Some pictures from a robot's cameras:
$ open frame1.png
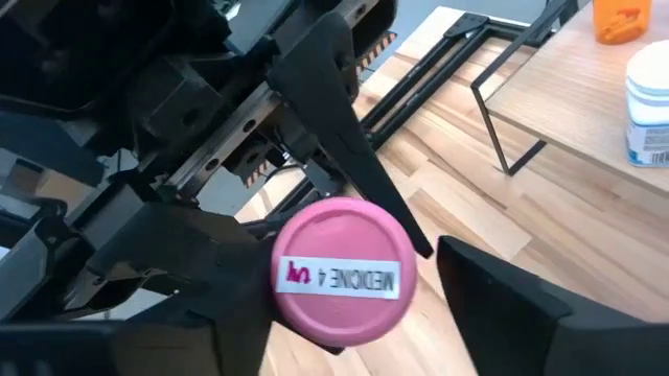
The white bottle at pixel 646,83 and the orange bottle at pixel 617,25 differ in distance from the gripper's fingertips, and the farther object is the orange bottle.
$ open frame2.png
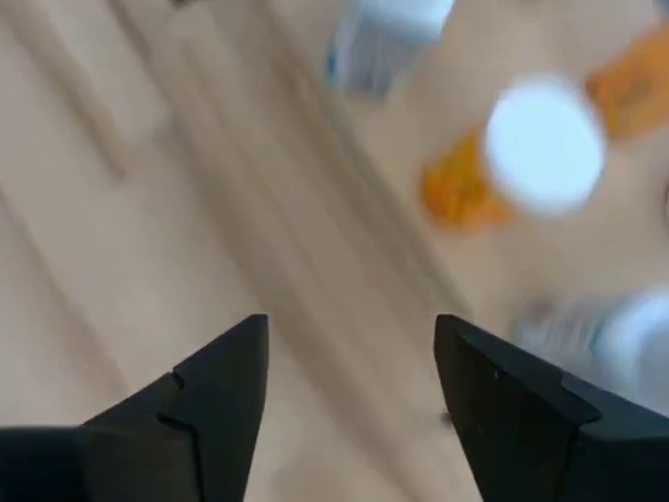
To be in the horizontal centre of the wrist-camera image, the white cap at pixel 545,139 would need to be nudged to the left.
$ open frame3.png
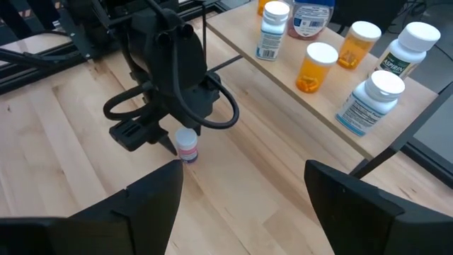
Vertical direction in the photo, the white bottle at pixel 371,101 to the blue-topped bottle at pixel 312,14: up.
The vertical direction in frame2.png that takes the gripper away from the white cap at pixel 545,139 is down.
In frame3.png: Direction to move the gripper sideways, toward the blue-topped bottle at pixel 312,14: right.
